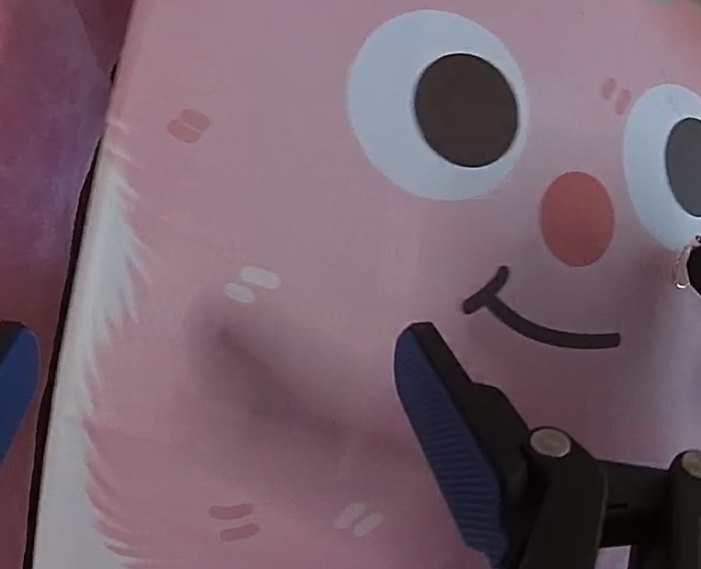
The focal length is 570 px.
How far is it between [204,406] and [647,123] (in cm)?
20.0

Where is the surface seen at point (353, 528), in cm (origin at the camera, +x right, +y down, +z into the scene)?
(0.5, 8.8, 19.1)

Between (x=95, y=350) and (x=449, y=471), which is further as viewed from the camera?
(x=95, y=350)

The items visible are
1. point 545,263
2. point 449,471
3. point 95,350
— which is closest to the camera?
point 449,471

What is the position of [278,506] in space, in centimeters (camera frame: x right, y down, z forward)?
(-2.1, 7.9, 18.7)

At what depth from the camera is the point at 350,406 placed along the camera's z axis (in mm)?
189

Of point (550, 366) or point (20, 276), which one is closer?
point (550, 366)

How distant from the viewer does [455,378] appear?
10.4cm

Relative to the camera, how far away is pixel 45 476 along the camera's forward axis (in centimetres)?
17.6

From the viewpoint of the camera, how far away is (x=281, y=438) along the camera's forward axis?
0.19m

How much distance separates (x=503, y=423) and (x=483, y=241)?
10.9 cm

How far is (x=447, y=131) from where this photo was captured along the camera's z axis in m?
0.19

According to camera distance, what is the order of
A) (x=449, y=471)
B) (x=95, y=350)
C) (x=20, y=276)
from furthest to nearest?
(x=20, y=276) → (x=95, y=350) → (x=449, y=471)

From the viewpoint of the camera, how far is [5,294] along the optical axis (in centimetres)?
37.3

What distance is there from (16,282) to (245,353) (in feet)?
0.97

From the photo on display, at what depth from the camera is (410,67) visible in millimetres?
188

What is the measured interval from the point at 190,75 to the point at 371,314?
0.10 m

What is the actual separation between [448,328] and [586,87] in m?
0.11

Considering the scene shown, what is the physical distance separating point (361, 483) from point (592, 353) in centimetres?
9.6

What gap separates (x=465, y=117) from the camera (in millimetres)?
192

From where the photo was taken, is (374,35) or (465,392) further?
(374,35)

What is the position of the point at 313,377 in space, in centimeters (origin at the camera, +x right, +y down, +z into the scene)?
(-1.1, 3.1, 18.7)

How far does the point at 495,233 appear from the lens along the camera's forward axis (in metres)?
0.19
